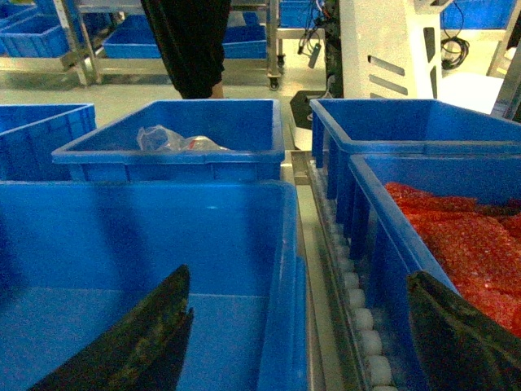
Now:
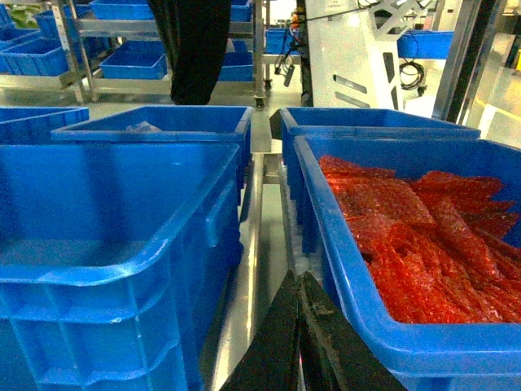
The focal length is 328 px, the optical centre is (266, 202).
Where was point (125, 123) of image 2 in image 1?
[137, 124]
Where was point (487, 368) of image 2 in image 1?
out of view
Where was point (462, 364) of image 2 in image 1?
out of view
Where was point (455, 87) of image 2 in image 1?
out of view
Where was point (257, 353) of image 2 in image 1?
on the gripper
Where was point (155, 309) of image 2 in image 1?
out of view
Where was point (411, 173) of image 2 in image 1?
[490, 197]
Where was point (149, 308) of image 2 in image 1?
out of view
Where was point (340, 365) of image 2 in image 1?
on the gripper
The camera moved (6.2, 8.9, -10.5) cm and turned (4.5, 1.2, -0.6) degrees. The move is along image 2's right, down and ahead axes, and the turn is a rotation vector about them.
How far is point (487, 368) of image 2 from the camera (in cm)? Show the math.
Same point in image 1: out of view, so can't triangulate
Depth by eye ≈ 13.9 cm
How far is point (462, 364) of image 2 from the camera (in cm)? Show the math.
Same point in image 1: out of view, so can't triangulate
Depth by eye ≈ 13.8 cm
